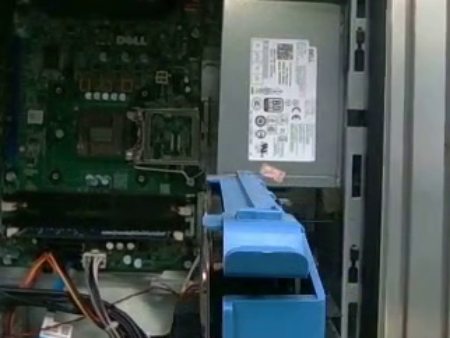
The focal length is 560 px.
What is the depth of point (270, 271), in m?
0.114
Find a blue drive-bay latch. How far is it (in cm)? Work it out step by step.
Pixel: (271, 333)
Endpoints: (222, 306), (324, 297)
Apparent size = √((324 - 222)² + (306 - 297)²) = 102 px
Physical size ≈ 2.1 cm
Depth = focal length · physical size / apparent size = 560 · 2.1 / 102 = 11.5 cm
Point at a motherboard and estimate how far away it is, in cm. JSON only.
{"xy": [64, 137], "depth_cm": 48.5}
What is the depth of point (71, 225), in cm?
47.2
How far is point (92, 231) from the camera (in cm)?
47.0
